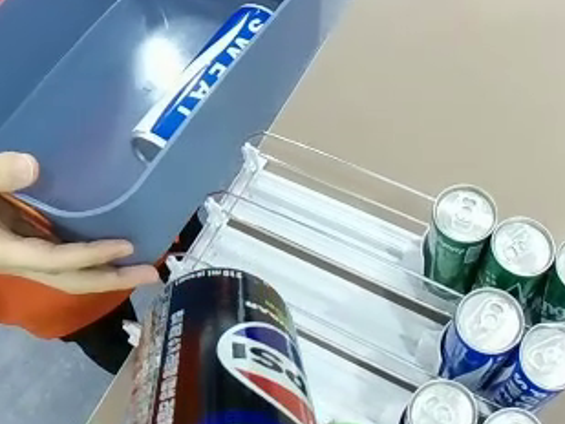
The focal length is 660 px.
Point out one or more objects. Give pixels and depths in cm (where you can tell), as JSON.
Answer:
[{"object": "blue-and-white can", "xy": [202, 83]}, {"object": "black cola can", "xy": [223, 379], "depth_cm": 13.3}]

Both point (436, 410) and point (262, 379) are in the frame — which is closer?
point (262, 379)

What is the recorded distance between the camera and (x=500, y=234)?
1.635 feet

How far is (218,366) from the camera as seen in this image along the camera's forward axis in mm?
138

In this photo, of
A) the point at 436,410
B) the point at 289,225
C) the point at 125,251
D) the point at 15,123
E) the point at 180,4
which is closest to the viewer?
the point at 125,251

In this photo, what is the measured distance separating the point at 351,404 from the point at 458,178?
270mm

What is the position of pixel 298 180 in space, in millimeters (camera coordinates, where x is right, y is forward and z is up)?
(18, 705, 34)

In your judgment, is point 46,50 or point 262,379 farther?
point 46,50

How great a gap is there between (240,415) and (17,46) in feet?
1.443

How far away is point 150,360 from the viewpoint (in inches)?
6.05

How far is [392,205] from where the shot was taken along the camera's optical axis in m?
0.680

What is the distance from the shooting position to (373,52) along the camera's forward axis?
78.6 centimetres

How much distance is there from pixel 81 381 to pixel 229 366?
153.3 centimetres

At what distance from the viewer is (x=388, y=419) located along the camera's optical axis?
0.569 metres

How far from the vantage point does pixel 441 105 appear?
29.10 inches

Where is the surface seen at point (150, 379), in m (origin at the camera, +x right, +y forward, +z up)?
(-0.030, 0.145, -0.038)

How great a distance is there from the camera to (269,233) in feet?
2.206

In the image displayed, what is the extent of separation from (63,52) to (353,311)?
357 mm
